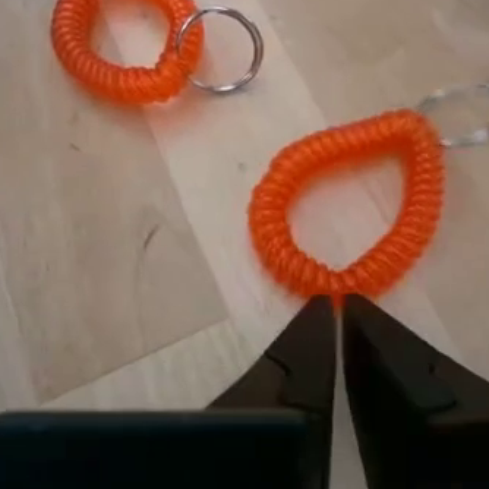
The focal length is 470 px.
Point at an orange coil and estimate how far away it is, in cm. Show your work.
Pixel: (122, 84)
Edges: (51, 35), (202, 35)
Span in pixels = 202 - 51 = 151 px
Physical span ≈ 4.5 cm
Depth = focal length × physical span / span in pixels = 470 × 4.5 / 151 = 14.0 cm
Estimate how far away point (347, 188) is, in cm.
13.1
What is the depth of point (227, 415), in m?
0.04
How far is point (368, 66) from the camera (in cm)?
14.6
